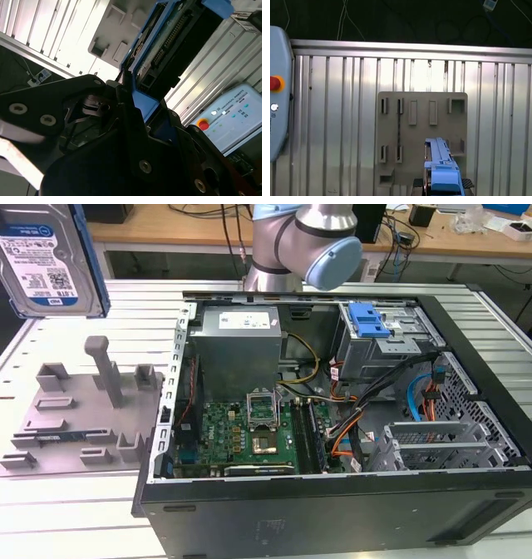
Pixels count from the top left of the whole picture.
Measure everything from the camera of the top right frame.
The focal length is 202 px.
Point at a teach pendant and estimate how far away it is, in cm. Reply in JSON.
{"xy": [275, 93], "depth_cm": 43.0}
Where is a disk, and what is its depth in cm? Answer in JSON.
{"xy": [439, 157], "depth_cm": 17.7}
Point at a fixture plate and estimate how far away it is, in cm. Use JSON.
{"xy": [421, 134], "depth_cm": 46.7}
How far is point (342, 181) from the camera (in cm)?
47.8
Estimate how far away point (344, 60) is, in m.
0.476
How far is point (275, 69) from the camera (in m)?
0.428
